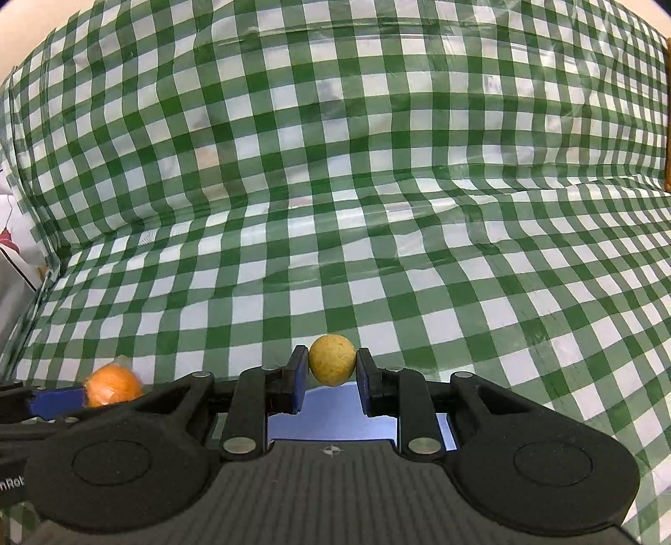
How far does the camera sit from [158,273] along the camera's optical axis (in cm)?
36.8

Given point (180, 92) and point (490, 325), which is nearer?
point (490, 325)

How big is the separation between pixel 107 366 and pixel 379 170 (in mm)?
429

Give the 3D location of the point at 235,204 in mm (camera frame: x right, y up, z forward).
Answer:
(-143, 112, 436)

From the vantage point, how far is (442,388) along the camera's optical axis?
0.296 ft

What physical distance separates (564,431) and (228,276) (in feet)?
1.143

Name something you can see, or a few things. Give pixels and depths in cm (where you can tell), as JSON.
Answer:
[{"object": "small yellow round fruit", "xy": [332, 359], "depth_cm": 13.0}, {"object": "blue plate", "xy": [330, 412]}]

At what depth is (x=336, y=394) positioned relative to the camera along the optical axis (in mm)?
220

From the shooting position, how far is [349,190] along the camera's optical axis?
1.420 feet

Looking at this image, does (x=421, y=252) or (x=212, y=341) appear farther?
(x=421, y=252)

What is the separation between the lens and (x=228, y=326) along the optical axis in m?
0.302

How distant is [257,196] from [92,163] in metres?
0.280

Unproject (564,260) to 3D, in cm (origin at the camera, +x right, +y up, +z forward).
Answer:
(28.6, 2.4, 30.9)

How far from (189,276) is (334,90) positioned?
303 millimetres

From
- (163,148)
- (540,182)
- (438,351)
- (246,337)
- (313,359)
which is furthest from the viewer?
(540,182)

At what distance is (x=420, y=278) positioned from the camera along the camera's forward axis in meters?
0.314

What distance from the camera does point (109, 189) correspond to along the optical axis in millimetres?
386

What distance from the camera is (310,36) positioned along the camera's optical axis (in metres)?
0.315
